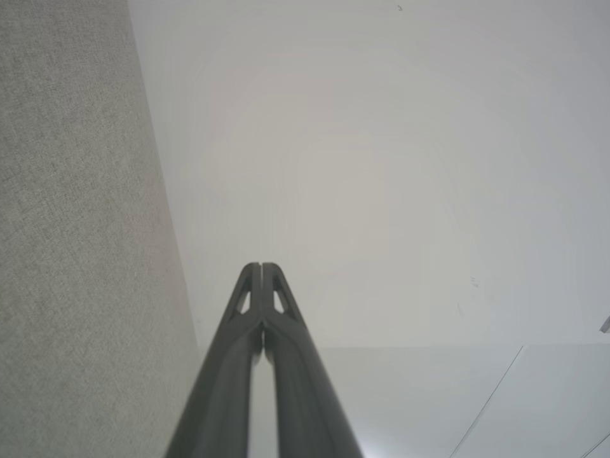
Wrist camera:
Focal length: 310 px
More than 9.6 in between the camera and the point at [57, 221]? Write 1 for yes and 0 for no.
0
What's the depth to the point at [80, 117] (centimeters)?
Estimated at 19.8 cm.
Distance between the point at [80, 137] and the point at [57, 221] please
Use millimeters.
They're about 64 mm apart.
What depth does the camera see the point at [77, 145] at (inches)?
Around 7.7 in.
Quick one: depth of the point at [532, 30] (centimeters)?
Around 43.0 cm.
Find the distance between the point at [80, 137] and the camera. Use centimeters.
Close to 19.8 cm.
